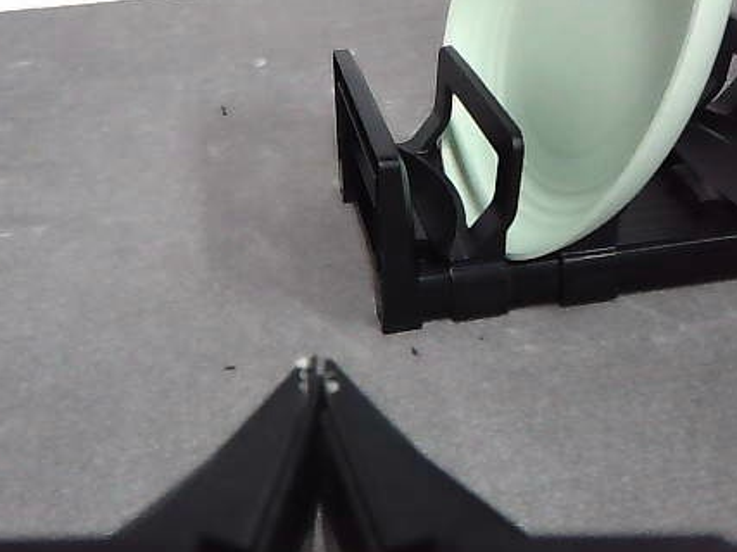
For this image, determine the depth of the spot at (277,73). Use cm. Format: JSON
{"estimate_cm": 54.4}
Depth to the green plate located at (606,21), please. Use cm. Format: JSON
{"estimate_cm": 31.6}
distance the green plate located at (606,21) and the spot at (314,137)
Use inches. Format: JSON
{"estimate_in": 7.6}
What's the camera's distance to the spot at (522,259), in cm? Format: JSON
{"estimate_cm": 32.1}
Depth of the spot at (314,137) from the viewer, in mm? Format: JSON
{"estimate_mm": 462}
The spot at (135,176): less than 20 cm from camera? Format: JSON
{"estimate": false}
